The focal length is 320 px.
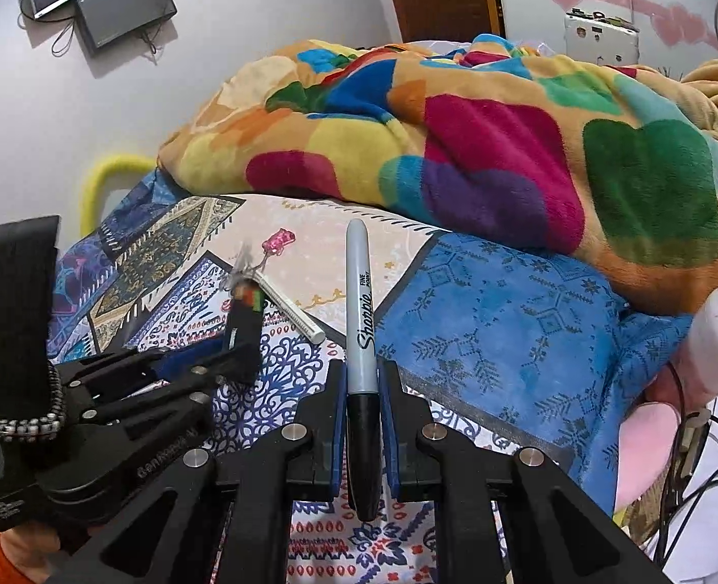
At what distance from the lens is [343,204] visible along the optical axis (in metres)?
0.338

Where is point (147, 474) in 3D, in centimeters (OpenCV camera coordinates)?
(-7.2, 6.2, 7.6)

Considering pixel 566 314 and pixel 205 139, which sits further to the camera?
pixel 205 139

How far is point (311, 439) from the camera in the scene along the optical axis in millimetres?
75

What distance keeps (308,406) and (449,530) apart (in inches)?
2.17

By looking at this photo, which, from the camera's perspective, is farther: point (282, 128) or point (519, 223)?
point (282, 128)

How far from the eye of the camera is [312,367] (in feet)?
0.594

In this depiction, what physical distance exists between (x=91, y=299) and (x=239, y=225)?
0.268 m

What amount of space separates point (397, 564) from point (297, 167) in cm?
36.7

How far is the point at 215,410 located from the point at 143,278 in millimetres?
232

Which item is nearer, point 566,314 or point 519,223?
point 566,314

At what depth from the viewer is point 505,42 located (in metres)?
0.533

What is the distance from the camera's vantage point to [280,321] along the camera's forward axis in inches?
8.26

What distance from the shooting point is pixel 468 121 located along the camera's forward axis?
245mm

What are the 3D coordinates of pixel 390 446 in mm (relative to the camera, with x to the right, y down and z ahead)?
(8, 39, 73)

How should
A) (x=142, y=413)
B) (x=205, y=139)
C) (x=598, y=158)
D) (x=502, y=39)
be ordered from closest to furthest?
(x=142, y=413)
(x=598, y=158)
(x=205, y=139)
(x=502, y=39)

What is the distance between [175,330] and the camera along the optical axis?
0.769 feet

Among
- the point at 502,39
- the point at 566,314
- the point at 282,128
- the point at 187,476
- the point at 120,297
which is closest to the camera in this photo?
the point at 187,476

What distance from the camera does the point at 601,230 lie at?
0.627ft

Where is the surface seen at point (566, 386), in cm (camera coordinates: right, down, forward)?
(10.8, 4.9, 13.2)

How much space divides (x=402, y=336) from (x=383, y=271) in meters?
0.053

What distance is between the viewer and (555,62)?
0.245 metres

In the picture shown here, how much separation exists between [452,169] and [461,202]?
0.111 feet
